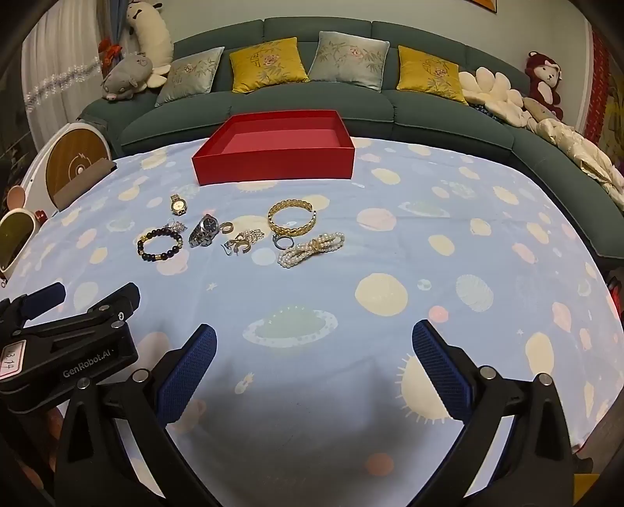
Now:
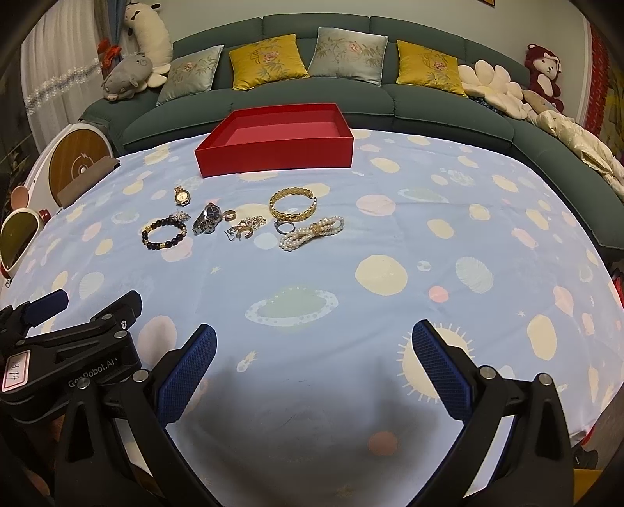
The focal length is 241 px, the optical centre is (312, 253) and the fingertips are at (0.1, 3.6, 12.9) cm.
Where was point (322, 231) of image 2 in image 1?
[321, 247]
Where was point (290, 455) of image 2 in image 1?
[287, 476]
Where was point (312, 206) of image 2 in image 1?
[312, 220]
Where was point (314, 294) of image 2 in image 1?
[313, 314]
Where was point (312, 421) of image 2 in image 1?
[309, 444]
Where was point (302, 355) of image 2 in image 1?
[301, 377]
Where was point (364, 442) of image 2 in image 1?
[360, 463]
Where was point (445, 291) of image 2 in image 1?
[445, 310]
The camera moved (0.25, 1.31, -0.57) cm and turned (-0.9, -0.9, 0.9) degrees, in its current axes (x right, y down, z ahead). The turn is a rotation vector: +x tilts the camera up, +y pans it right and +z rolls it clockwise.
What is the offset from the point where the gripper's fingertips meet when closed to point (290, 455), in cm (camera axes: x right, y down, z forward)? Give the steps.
Same point in image 1: (287, 476)
Lens distortion: too large to triangulate
Depth ≈ 11.3 cm
Right of the camera ≈ -1.4 cm
Down from the camera ≈ 13.0 cm
From the fingertips = (right, down, depth) − fingertips = (-1.4, 13.0, 11.3) − (0.1, 3.6, 12.9) = (-1.5, 9.4, -1.6) cm
If I closed now, would that point be between the fingertips? no
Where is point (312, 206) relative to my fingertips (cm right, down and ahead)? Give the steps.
Same point in image 1: (312, 220)
Lens distortion: too large to triangulate
Depth ≈ 27.0 cm
Right of the camera = (x − centre x) × depth / focal length = (312 − 312) × 27.0 / 241 = 0.0 cm
Down from the camera = (y − centre y) × depth / focal length = (206 − 253) × 27.0 / 241 = -5.3 cm
From the fingertips = (right, down, depth) − fingertips = (0.0, -5.3, 27.0) − (0.1, 3.6, 12.9) = (-0.1, -8.9, 14.1) cm
If I closed now, would that point be between the fingertips? no
